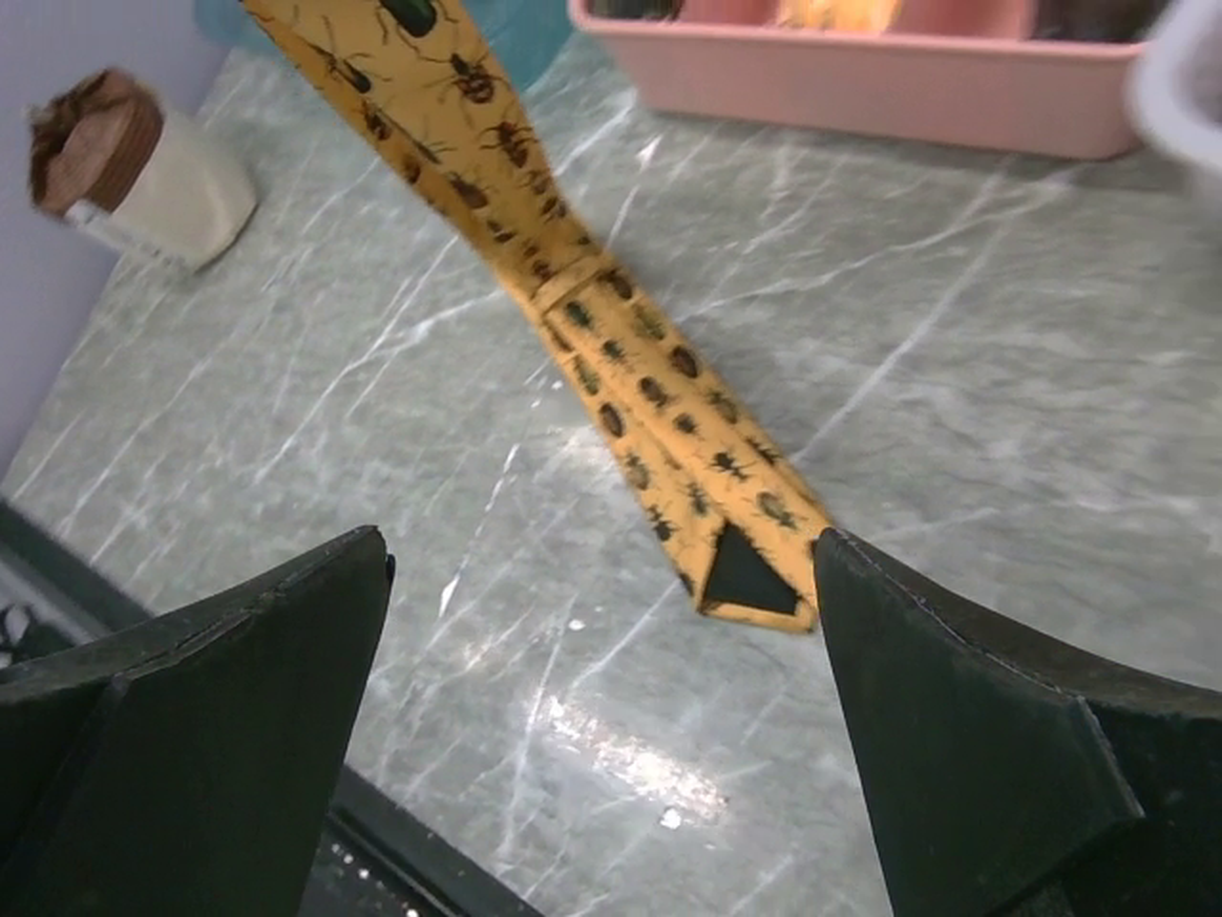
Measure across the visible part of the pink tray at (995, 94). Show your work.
Physical span ≈ 26.2 cm
Edge pixels: (601, 41), (1123, 103)
Apparent span = √((1123 − 601)² + (103 − 41)²) = 526 px
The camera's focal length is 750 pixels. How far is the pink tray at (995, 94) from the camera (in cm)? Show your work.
Depth = focal length × physical span ÷ apparent span = 750 × 26.2 ÷ 526 = 37.4 cm
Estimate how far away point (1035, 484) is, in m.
0.335
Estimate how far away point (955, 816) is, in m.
0.087
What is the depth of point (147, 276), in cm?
66.6
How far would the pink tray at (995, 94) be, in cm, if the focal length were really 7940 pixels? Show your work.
Depth = focal length × physical span ÷ apparent span = 7940 × 26.2 ÷ 526 = 395.5 cm
